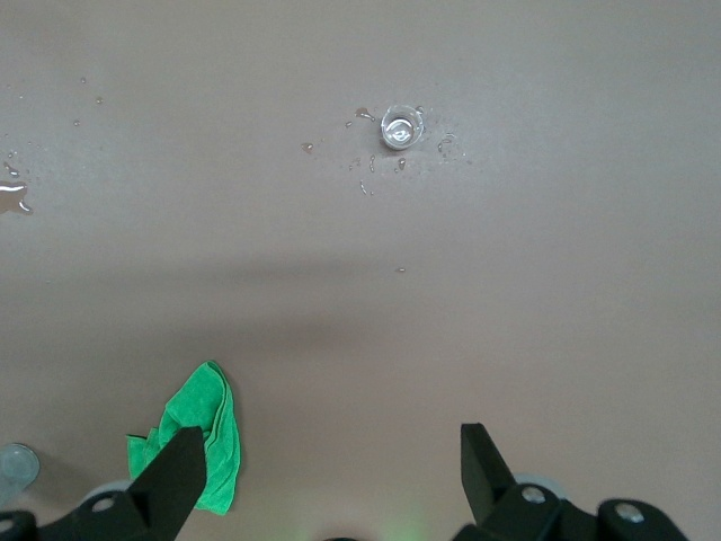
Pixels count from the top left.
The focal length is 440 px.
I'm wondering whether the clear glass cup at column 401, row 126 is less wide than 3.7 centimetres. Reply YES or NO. NO
